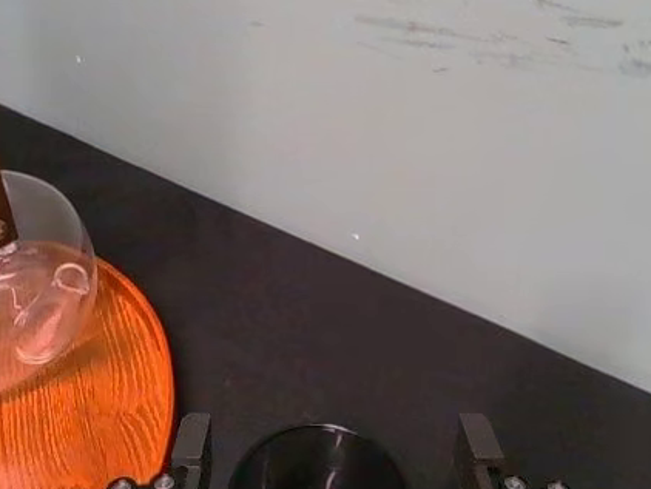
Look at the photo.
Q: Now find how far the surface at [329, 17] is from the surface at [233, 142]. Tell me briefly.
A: From the surface at [233, 142] to the surface at [329, 17] it is 13.4 cm.
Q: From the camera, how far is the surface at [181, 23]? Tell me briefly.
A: The surface at [181, 23] is at a depth of 44.3 cm.
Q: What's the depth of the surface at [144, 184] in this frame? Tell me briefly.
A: The distance from the camera to the surface at [144, 184] is 51.5 cm.
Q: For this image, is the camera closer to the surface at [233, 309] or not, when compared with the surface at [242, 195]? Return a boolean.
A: true
